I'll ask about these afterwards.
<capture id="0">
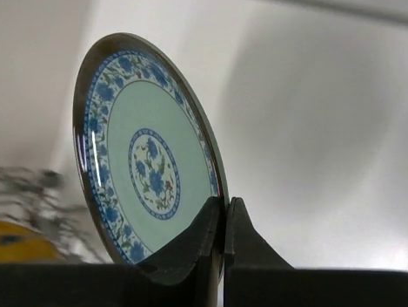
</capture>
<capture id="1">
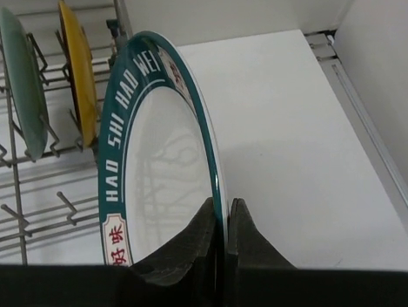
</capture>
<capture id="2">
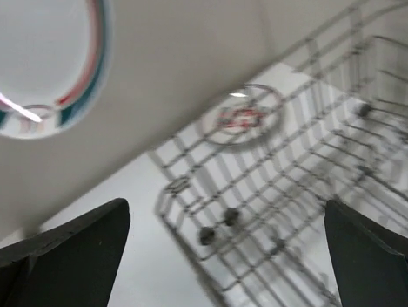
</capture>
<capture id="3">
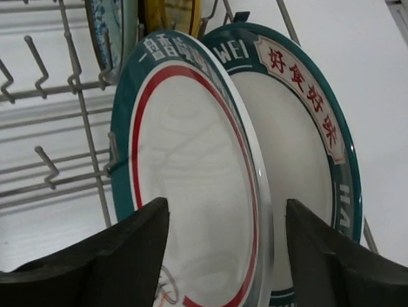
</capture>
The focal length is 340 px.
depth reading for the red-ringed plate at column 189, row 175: 0.215m.
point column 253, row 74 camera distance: 0.211m.
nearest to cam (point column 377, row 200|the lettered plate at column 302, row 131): The lettered plate at column 302, row 131.
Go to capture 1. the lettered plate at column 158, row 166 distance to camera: 0.237m.
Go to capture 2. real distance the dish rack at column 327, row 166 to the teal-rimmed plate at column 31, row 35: 0.491m.
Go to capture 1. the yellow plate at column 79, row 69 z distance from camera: 0.314m.
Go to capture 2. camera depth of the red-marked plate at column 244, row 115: 0.782m.
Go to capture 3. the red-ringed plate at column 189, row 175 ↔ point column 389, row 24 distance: 0.438m.
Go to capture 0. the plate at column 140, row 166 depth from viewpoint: 0.191m.
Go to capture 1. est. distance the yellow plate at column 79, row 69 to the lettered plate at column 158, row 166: 0.137m.
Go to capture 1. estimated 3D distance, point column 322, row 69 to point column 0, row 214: 0.488m.
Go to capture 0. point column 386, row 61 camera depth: 0.245m.
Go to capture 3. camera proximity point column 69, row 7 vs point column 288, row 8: Point column 69, row 7.
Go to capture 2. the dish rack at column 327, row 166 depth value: 0.607m.
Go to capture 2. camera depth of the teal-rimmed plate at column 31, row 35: 0.323m.
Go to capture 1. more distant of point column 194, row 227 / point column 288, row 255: Point column 288, row 255.
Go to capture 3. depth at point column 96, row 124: 0.342m.
